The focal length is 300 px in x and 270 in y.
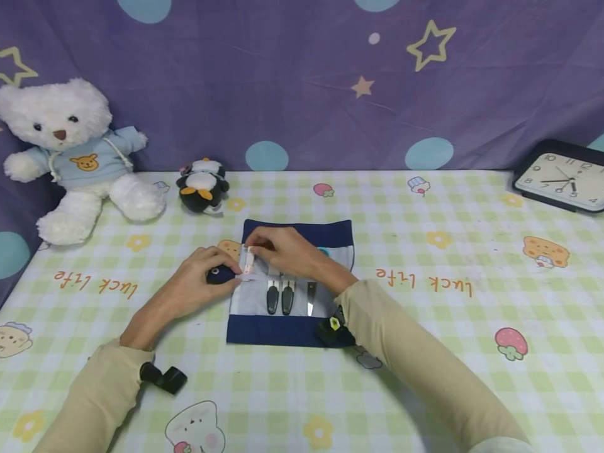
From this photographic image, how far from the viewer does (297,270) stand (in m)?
0.397

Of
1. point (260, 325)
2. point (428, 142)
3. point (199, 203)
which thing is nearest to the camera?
point (260, 325)

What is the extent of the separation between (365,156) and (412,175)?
0.104 m

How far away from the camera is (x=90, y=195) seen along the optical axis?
1.682 feet

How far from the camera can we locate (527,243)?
1.700 feet

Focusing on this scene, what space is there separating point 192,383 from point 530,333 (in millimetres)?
454

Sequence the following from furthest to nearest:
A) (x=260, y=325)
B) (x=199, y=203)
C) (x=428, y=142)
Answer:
(x=428, y=142) > (x=199, y=203) > (x=260, y=325)

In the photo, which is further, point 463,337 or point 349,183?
point 349,183

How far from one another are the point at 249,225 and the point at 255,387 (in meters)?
0.265

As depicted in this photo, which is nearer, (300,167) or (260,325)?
(260,325)

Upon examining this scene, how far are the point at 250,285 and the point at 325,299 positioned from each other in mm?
114

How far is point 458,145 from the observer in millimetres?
572

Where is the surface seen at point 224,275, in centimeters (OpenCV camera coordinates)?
(-11.8, 8.2, 44.7)

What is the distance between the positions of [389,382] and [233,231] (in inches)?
13.25

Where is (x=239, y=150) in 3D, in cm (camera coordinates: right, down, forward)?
(-12.0, -16.3, 57.0)

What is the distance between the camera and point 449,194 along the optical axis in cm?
58.2

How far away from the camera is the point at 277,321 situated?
409 millimetres

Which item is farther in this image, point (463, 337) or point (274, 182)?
point (274, 182)

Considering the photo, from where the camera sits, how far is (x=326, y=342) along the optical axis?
0.391 m

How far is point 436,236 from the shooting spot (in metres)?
0.521

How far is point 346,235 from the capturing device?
0.502 metres

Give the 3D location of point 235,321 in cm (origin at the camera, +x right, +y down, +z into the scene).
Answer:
(-9.2, 14.4, 40.6)

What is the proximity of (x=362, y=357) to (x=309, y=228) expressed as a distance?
0.228 metres
